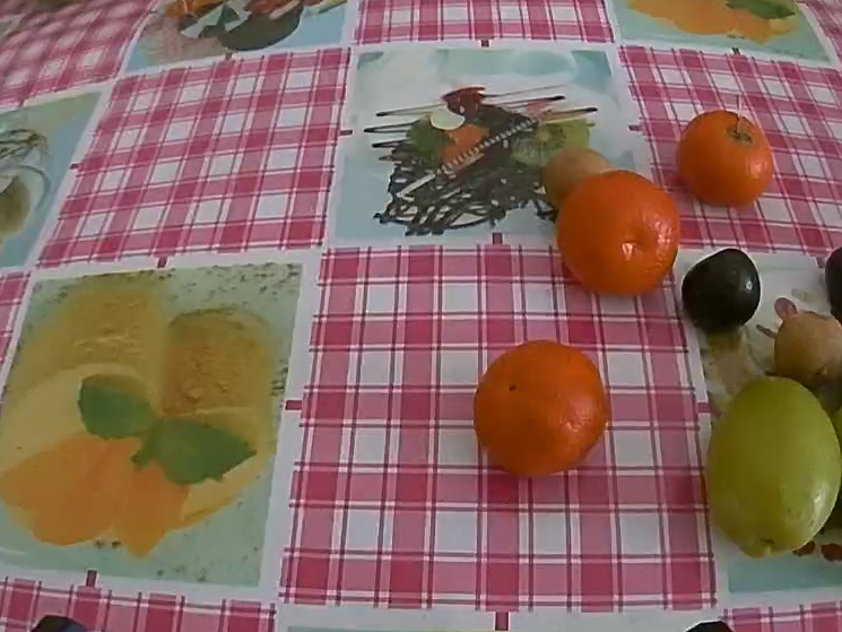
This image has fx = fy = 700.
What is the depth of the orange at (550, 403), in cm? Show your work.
True size ≈ 3.6 cm
Opposite edges: (475, 429), (602, 387)
Apparent size = sqrt((602 - 475)^2 + (429 - 387)^2) = 134 px
Depth = focal length * true size / apparent size = 700 * 3.6 / 134 = 18.8 cm
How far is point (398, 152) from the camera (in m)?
0.258
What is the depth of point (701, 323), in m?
0.205
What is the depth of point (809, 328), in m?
0.182
